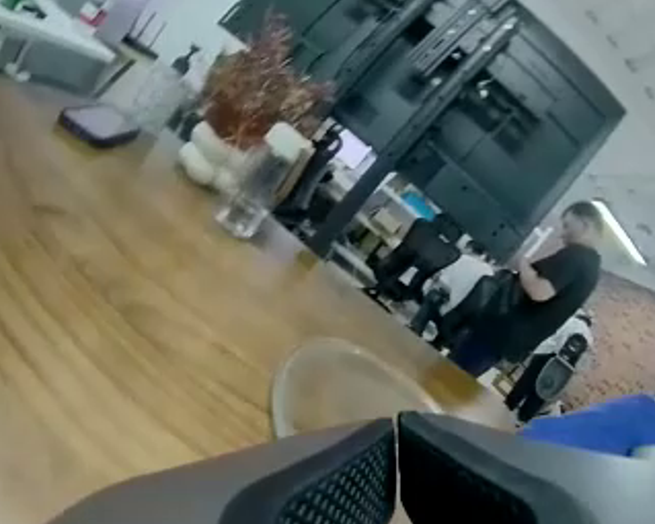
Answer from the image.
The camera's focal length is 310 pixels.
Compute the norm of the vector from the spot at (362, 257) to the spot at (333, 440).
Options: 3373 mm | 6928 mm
3373 mm
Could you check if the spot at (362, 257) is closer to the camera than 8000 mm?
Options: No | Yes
Yes
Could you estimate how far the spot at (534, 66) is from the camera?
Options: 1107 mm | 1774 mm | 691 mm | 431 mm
691 mm
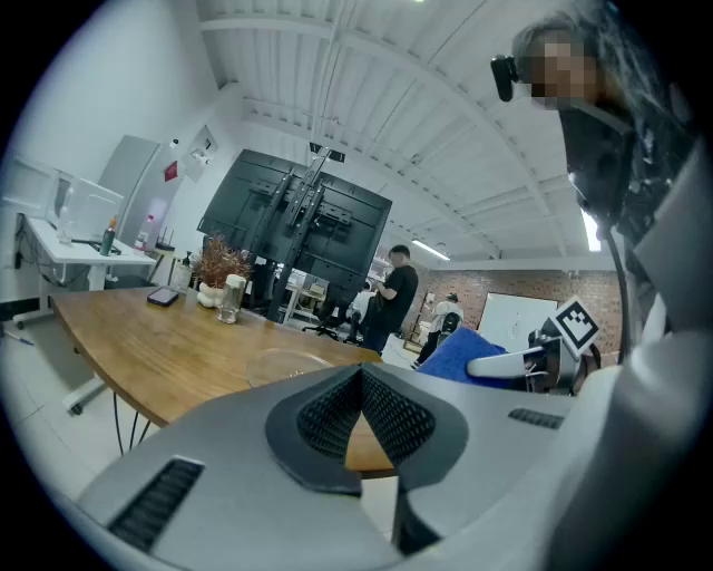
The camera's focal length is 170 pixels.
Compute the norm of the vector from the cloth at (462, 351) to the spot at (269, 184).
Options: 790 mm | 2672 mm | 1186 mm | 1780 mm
1186 mm
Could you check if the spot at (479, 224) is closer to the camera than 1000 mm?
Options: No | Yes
No
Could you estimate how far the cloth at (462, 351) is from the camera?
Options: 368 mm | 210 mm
210 mm
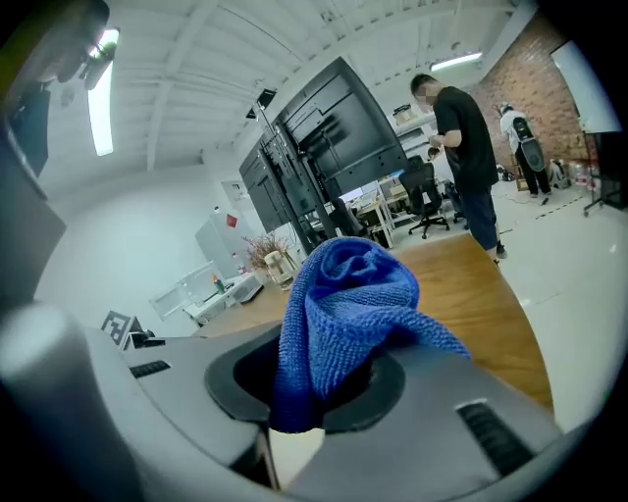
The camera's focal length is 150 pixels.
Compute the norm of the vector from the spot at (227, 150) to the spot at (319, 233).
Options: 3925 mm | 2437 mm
2437 mm
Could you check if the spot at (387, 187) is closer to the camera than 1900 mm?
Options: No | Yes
No
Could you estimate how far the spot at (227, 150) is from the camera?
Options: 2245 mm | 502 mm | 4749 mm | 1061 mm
2245 mm
